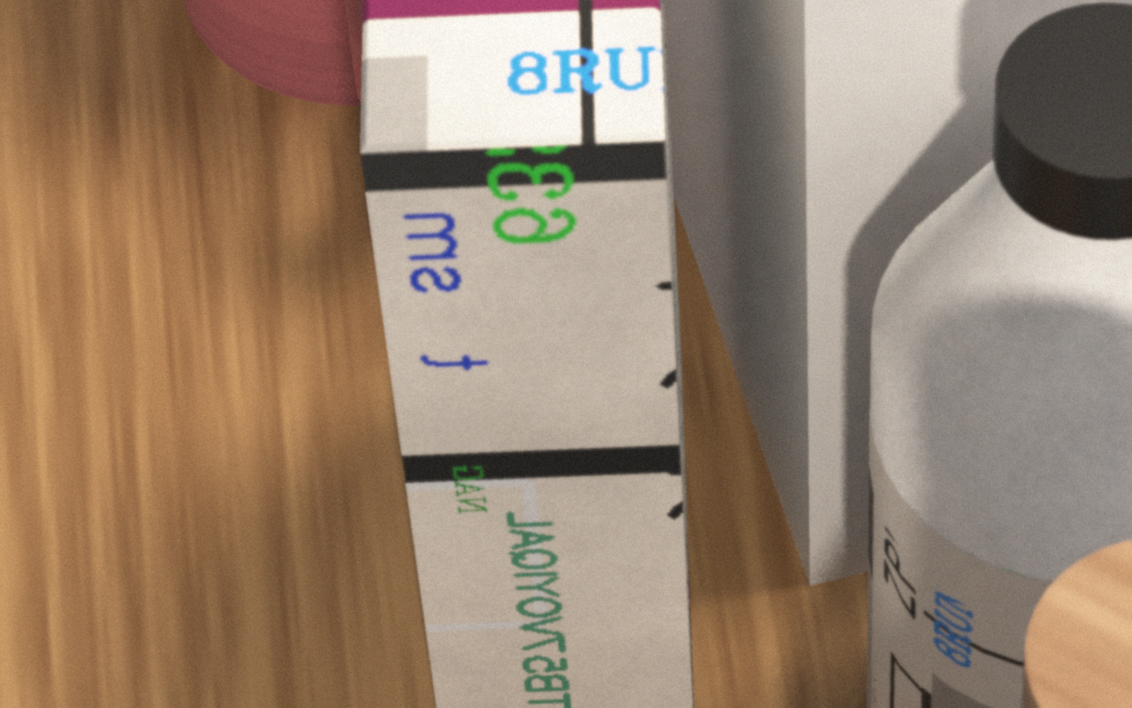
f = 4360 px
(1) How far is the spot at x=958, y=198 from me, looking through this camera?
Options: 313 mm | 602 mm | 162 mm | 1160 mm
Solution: 602 mm
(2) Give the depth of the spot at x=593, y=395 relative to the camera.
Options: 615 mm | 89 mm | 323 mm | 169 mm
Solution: 615 mm
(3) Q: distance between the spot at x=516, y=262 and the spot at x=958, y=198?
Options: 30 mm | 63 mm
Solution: 63 mm
